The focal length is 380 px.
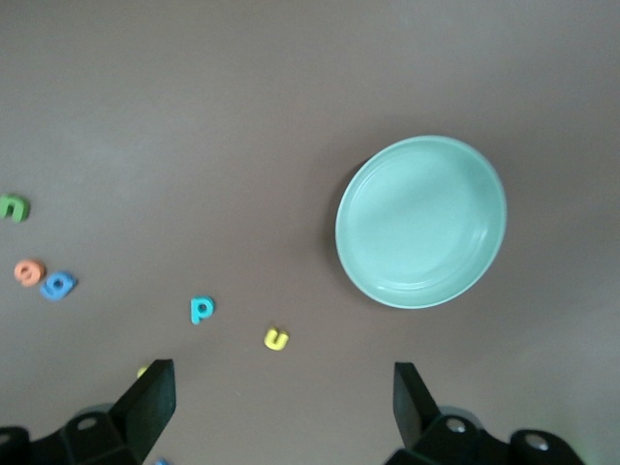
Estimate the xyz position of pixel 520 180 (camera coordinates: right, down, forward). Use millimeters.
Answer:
(249, -64, 444)

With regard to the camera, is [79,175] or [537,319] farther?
[537,319]

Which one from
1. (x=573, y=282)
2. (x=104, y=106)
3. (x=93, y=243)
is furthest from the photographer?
(x=573, y=282)

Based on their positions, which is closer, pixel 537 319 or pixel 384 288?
pixel 384 288

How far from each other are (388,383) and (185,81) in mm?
439

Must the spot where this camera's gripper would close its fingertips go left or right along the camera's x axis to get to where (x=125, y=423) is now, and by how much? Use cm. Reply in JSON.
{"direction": "left", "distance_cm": 4.6}

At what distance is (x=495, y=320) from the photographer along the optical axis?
0.49 metres

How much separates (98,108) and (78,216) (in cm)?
11.7

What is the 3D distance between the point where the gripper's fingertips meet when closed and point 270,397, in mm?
357

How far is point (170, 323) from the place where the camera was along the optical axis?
444mm

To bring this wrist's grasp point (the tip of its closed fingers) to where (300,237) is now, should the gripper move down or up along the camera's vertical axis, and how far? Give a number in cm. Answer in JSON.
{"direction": "up", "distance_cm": 5.5}

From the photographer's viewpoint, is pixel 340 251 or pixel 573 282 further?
pixel 573 282

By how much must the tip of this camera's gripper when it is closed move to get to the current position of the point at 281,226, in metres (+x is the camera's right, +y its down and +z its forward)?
(-0.024, -0.069, 0.265)

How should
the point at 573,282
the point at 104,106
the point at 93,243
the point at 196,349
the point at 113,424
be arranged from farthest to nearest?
the point at 573,282, the point at 196,349, the point at 93,243, the point at 104,106, the point at 113,424

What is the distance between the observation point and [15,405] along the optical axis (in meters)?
0.45

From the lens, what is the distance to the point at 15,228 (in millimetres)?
399

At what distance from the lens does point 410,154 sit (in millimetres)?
417

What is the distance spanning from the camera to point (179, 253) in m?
0.42

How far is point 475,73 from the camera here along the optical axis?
1.339 feet

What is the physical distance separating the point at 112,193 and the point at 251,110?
0.568 ft

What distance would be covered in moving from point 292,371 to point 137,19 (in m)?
0.43

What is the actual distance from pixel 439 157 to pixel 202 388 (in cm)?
40.1

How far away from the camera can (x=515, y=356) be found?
0.51 metres

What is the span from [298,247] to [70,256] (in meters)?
0.25

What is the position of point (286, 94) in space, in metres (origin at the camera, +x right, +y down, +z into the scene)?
(-0.028, -0.147, 0.394)

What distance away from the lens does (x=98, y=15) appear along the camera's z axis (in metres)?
0.36

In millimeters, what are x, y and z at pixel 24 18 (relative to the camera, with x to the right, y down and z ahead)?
(-273, -204, 354)
